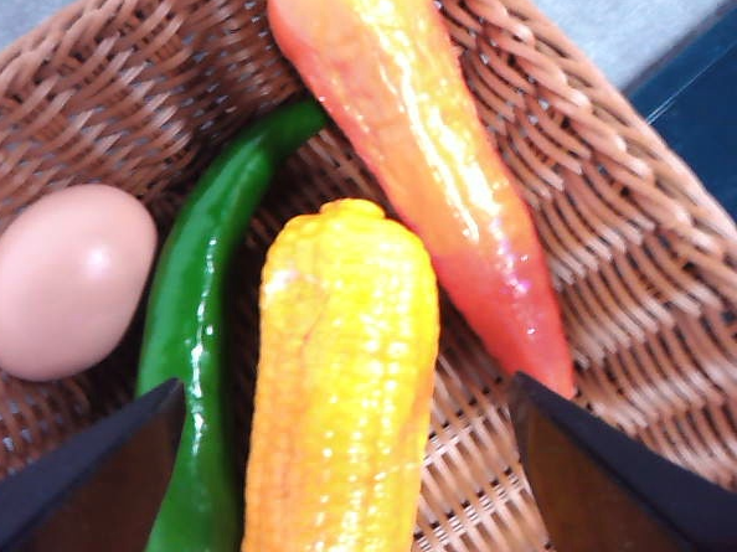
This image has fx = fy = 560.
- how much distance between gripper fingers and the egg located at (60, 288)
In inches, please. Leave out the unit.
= 3.5
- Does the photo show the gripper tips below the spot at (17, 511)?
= No.
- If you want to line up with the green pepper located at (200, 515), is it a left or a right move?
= left
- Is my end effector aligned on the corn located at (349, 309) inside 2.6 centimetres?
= Yes.
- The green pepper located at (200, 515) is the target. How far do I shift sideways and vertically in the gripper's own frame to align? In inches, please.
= left by 1.6; down by 1.8
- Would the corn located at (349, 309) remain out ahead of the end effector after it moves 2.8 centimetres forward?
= No.
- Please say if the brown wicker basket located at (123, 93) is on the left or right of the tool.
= left
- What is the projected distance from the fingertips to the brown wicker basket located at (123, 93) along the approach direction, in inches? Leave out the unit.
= 2.9
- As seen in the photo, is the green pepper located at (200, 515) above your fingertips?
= No.
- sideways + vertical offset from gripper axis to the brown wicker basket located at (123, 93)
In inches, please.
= left by 2.7; up by 2.2
